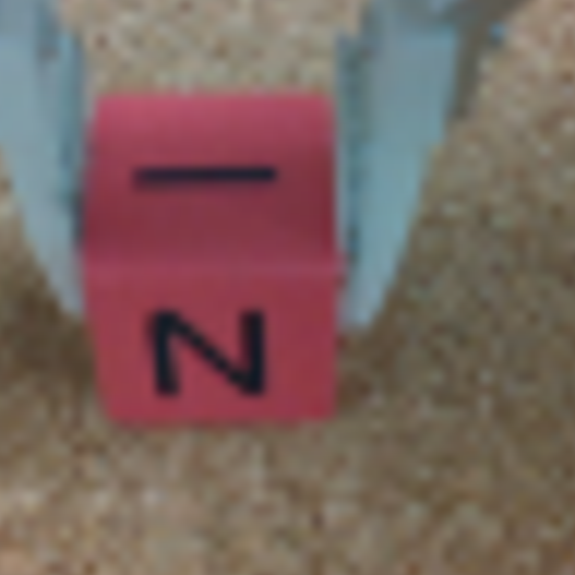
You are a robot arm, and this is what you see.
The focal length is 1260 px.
Input: Depth check: is the pink block at (209, 269) in front of the point at (401, 329) from the camera's point of view?
Output: Yep
Input: Depth estimate for the point at (305, 329), please.
Output: 6.9 in
Input: Compute the depth of the point at (53, 185) in camera coordinates.
Output: 6.3 in
Input: How far apart are the pink block at (209, 269) and the point at (53, 185) in real space, point to point?
Output: 0.9 in
